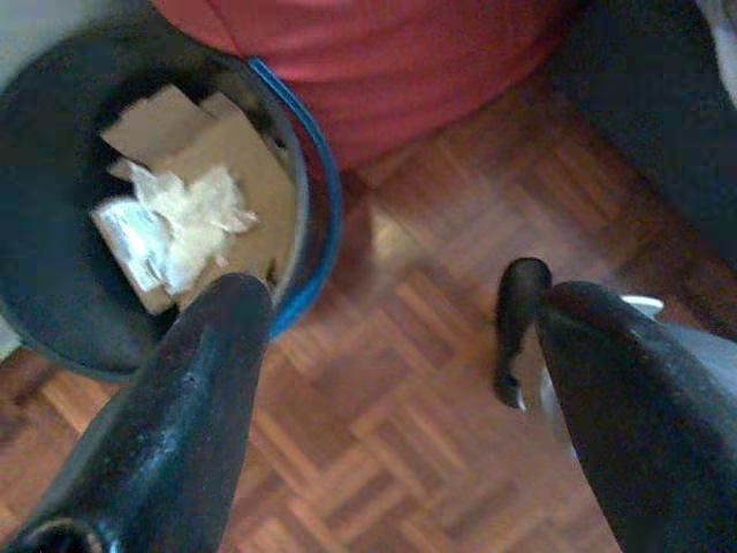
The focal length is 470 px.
Q1. closer one? the spot at x=116, y=78 / the wood floor seen at x=402, y=438
A1. The spot at x=116, y=78.

Q2. closer one? the spot at x=387, y=114 / the spot at x=617, y=482
A2. The spot at x=617, y=482.

Q3. closer one? the spot at x=701, y=277 / the spot at x=495, y=46
A3. The spot at x=495, y=46.

Q4. For this image, is the spot at x=645, y=408 less than 3 centimetres away from the camera? (yes/no)
A4. No.

Q5. How long would a straight line from the spot at x=617, y=482 to the wood floor seen at x=402, y=438 be? Use cm. Round it.
A5. About 60 centimetres.

Q6. Give me the direct distance from the spot at x=116, y=78 to the spot at x=645, y=408. Use cm. Round it.
A6. About 47 centimetres.

Q7. What depth would a depth sensor at the camera report for the spot at x=223, y=349? Use cm. Round it.
A7. About 7 centimetres.

